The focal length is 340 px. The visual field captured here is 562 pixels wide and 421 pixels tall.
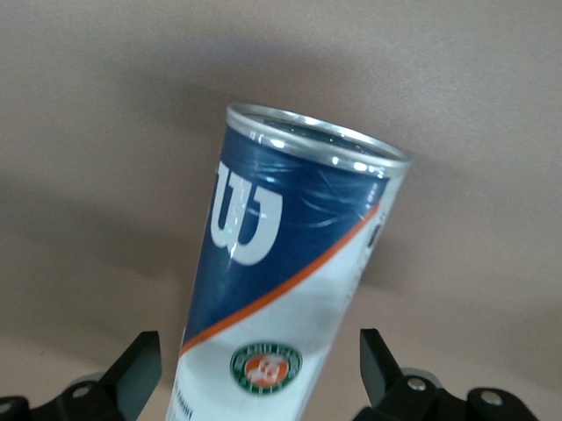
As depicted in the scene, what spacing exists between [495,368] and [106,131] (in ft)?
0.876

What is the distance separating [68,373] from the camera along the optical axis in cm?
24.6

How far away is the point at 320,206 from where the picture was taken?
10.6 cm

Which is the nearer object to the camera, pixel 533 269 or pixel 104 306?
pixel 533 269

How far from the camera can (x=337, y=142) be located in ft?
0.541

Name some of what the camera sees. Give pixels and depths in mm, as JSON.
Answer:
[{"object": "can", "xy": [290, 273], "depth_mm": 115}]

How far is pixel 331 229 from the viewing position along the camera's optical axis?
4.34 inches

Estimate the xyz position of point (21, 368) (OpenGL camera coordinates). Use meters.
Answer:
(-0.193, -0.116, -0.249)

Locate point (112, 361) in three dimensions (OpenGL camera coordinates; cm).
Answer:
(-12.1, -10.6, -23.9)

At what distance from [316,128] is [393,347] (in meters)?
0.144

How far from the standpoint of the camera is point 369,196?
11.0cm

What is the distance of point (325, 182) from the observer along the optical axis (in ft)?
0.338

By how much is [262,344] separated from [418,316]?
116 mm

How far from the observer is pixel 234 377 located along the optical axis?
0.438ft

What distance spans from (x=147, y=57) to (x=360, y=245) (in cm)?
13.4

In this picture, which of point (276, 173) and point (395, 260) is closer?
point (276, 173)

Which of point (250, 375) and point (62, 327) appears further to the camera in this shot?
point (62, 327)

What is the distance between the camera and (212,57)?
0.525ft
